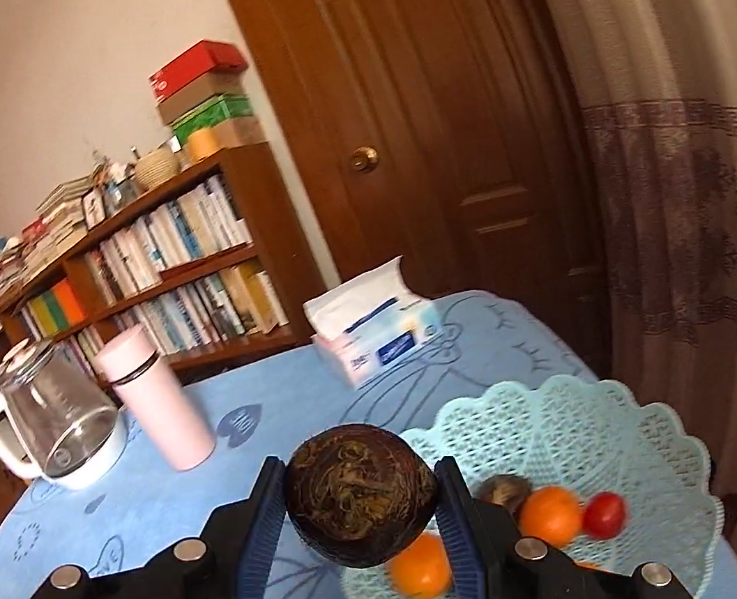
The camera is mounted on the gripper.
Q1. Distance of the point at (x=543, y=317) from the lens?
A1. Roughly 1185 mm from the viewpoint.

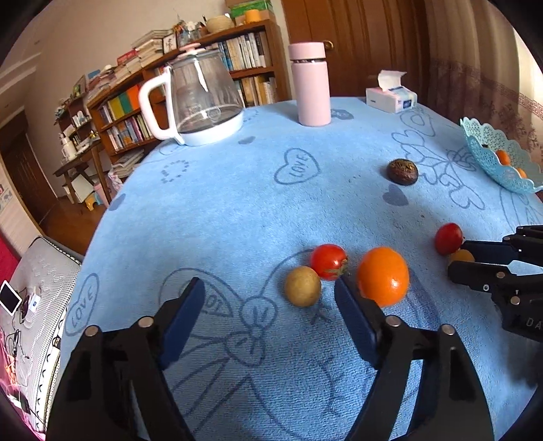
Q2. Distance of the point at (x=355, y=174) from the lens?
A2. Roughly 230 mm from the viewpoint.

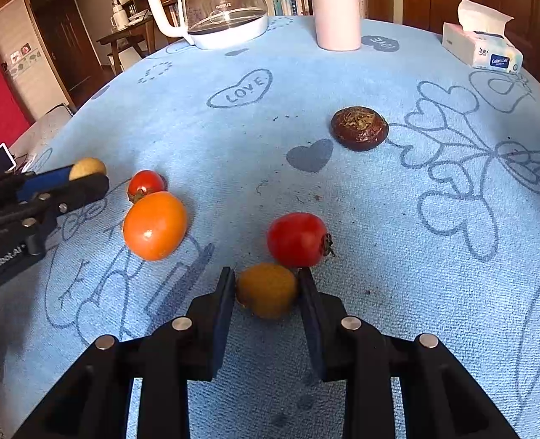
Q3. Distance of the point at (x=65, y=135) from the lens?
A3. Roughly 270 mm from the viewpoint.

